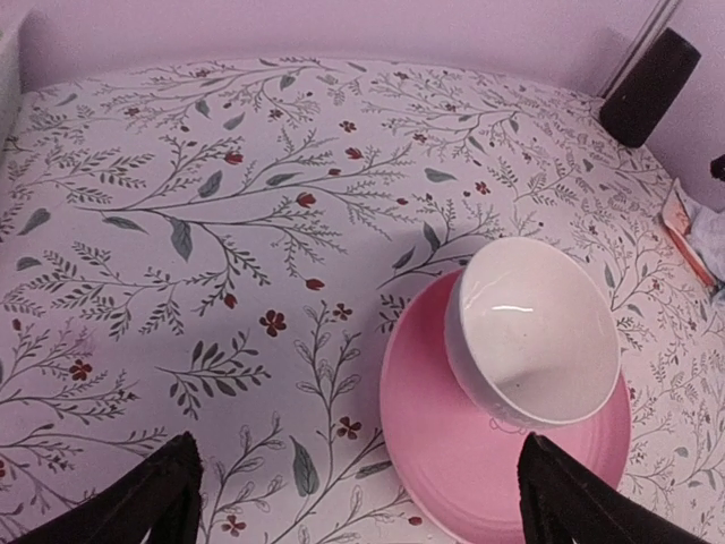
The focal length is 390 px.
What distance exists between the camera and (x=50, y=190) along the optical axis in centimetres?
24.2

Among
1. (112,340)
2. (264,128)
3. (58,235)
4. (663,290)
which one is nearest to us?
(112,340)

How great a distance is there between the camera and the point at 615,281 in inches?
13.18

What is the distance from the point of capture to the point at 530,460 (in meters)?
0.086

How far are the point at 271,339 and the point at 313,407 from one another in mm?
49

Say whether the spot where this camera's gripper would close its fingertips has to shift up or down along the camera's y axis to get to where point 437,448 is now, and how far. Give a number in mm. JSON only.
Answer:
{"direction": "down", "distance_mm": 59}

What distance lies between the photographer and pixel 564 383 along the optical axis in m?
0.215

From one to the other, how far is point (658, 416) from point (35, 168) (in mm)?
599

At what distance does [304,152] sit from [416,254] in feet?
0.431

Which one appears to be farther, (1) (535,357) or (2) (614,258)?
(2) (614,258)

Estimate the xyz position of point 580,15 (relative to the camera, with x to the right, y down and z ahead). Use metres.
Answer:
(0.365, -0.413, 0.470)

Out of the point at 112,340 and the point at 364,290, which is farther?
the point at 364,290

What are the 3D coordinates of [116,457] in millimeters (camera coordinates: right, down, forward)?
(-135, 106, 167)

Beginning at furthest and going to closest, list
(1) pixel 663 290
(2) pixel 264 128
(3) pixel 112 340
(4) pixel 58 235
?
(1) pixel 663 290 > (2) pixel 264 128 > (4) pixel 58 235 > (3) pixel 112 340

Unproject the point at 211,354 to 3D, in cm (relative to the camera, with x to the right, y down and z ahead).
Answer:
(-8.8, 5.2, 21.4)

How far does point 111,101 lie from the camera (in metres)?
0.310

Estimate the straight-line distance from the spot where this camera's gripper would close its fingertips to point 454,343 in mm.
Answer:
108

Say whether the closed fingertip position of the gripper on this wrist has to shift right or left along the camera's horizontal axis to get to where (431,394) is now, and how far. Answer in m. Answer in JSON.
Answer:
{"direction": "right", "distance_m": 0.045}

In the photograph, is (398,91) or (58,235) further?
(398,91)

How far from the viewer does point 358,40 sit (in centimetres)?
43.7

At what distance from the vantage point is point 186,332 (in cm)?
21.7

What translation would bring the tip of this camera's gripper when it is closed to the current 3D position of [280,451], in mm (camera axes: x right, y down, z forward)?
(-44, 51, 101)

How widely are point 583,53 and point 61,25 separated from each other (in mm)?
788

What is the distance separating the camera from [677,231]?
15.66 inches

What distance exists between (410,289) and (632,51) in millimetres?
729

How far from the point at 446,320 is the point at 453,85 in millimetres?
376

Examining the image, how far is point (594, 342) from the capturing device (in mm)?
214
